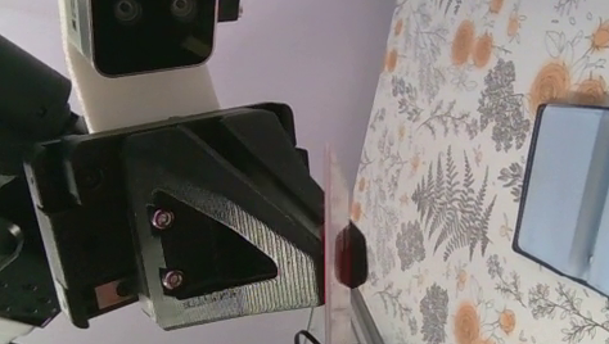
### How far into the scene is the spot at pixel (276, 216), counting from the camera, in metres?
0.147 m

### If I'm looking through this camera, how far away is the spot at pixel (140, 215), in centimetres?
17.8 cm

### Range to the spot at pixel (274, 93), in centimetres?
73.8 cm

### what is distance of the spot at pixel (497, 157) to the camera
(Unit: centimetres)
42.3 cm

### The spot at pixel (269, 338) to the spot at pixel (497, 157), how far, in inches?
23.2 in

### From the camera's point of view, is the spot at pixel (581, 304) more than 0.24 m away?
yes

